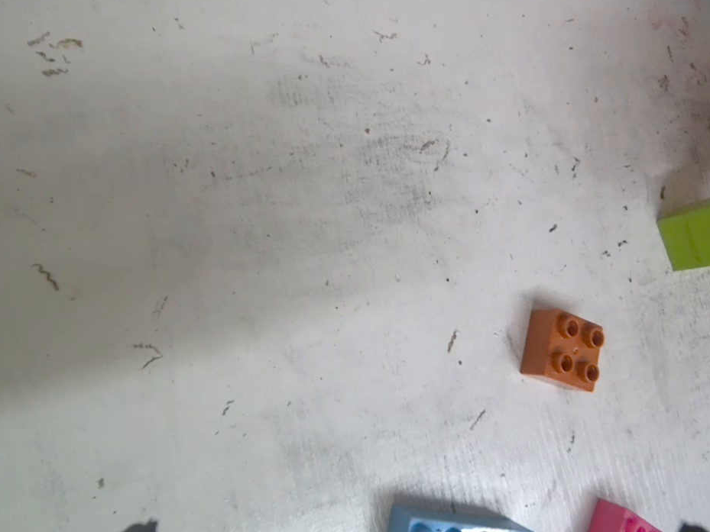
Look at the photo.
In this image, the depth of the point at (220, 194) is roughly 0.21 meters.
From the camera's viewpoint, the farther of the point at (484, 365) and the point at (70, 257) is the point at (484, 365).
Straight-line distance, the point at (413, 178) to the point at (351, 461): 0.12 meters.
In camera coordinates, the point at (382, 314) has a depth of 0.23 meters.
The Euclidean distance from the point at (4, 407) to the point at (220, 194) measures 0.10 meters.
Comparing how far the point at (413, 178) and the point at (4, 407) are from the camera, the nearer is the point at (4, 407).
In this image, the depth of the point at (351, 461) is roughly 0.22 meters.
Measured point to point, the point at (382, 314) and the point at (70, 257) are 0.12 meters apart.
